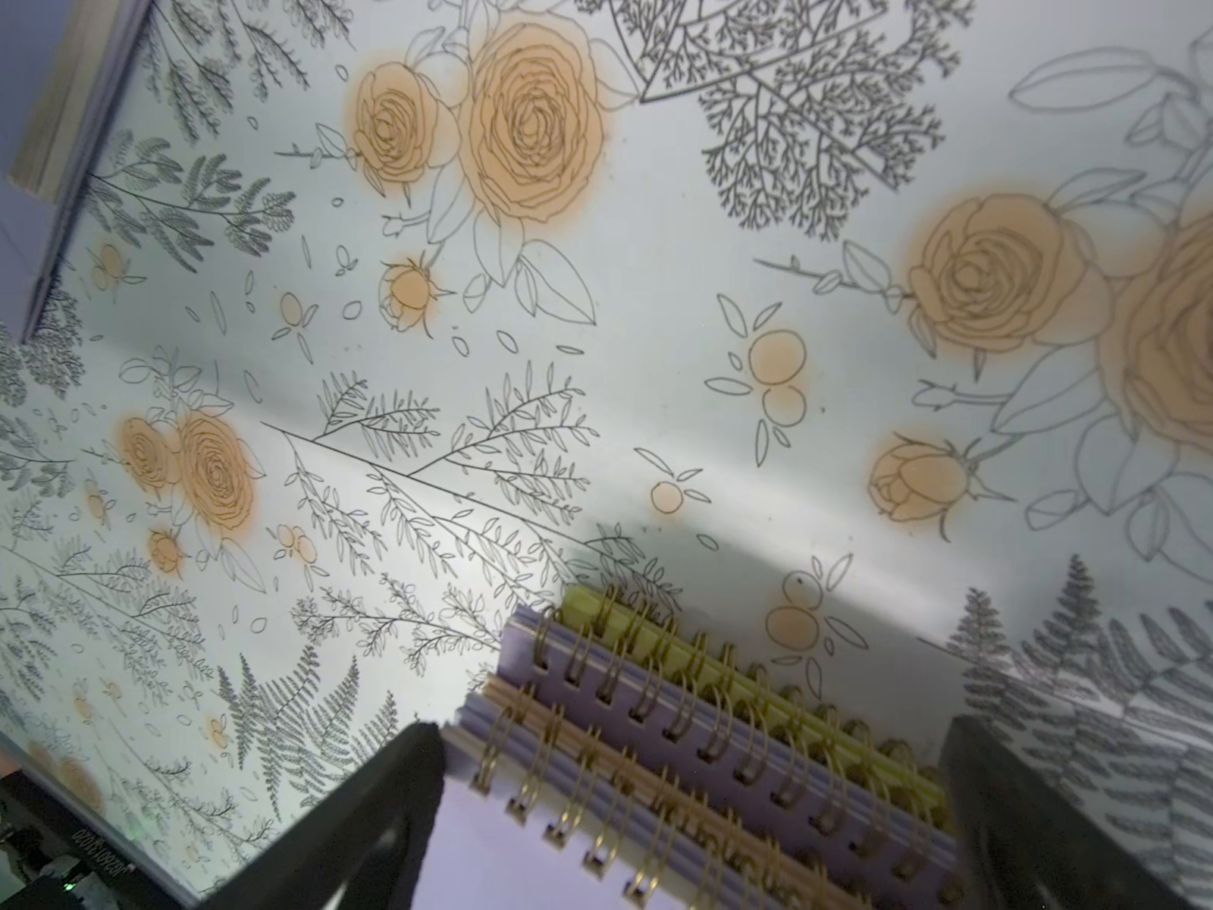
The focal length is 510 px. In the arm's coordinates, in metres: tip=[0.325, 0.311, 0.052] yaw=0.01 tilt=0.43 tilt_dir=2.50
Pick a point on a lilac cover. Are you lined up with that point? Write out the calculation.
Lilac cover: pixel (709, 775)
Where the gripper would land: (730, 653)
Offset right in the image: about 0.001 m
Offset up in the image: about -0.014 m
Image right, in the arm's axes = (cos(yaw), sin(yaw)) = (cos(0.01), sin(0.01)) = (1.000, 0.010)
Image up, in the arm's axes = (-sin(yaw), cos(yaw)) = (-0.010, 1.000)
Move = offset right * image right + offset up * image up = 0.001 * (1.000, 0.010) + (-0.014) * (-0.010, 1.000) = (0.001, -0.014) m
Goal = tip + move = (0.325, 0.311) + (0.001, -0.014) = (0.326, 0.297) m
Length of the move = sqrt(0.001^2 + (-0.014)^2) = 0.014 m
Lined up (within 0.02 m)? 0.014 < 0.02, so yes
